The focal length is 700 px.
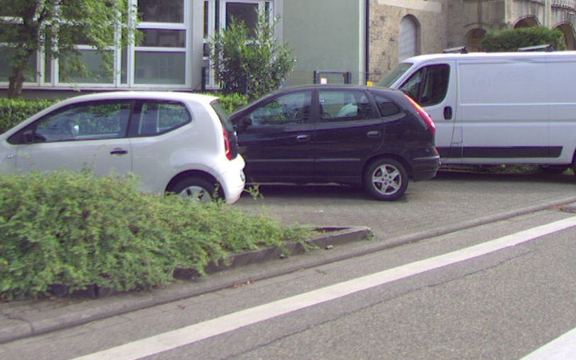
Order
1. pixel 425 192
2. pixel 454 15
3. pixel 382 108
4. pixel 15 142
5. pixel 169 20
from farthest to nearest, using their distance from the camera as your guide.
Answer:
pixel 454 15 > pixel 169 20 > pixel 382 108 > pixel 425 192 > pixel 15 142

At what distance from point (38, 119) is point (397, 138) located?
5017 mm

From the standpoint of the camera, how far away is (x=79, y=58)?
13.9 meters

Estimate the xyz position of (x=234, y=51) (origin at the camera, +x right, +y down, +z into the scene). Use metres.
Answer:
(-1.24, -2.84, 16.07)

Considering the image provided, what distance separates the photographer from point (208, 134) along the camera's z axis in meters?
7.71

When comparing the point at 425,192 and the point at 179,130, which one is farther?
the point at 425,192

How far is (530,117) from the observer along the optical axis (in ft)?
41.0

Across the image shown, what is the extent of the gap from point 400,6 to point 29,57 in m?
13.5

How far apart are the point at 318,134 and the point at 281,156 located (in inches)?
23.9

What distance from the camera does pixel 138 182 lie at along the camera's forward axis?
25.2ft

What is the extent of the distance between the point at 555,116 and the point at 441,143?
6.25ft

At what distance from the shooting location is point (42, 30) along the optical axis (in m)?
15.5

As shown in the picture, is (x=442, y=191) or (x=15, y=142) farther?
(x=442, y=191)

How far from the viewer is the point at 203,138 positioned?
7690mm

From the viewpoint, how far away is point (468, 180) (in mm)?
12503

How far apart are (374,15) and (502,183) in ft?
36.3

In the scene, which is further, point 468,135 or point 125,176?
point 468,135

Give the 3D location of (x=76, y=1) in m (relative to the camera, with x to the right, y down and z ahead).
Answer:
(-3.94, -3.16, 12.48)

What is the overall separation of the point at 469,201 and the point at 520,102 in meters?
3.11

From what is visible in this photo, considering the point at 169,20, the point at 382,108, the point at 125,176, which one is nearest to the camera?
the point at 125,176

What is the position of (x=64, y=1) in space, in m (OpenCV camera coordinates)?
(-4.74, -3.62, 14.23)

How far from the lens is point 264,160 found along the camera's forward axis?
10.1 meters

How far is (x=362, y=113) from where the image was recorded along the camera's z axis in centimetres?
1126
